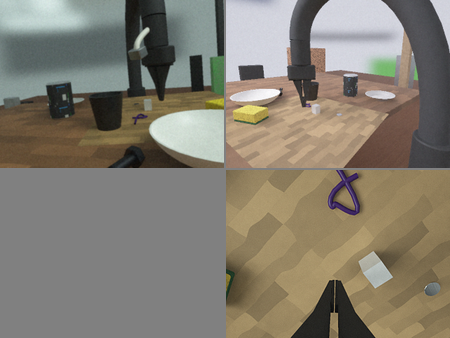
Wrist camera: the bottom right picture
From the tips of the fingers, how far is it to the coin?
About 12.8 centimetres.
